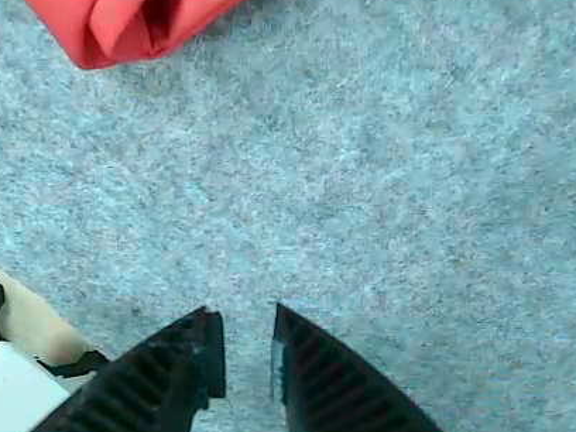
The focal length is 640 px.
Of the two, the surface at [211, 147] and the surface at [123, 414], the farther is the surface at [211, 147].
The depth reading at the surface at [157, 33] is 0.150 m.
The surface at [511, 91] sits 0.160 m from the camera.
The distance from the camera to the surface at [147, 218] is 0.195 m.
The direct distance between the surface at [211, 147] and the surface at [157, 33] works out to 0.039 m.
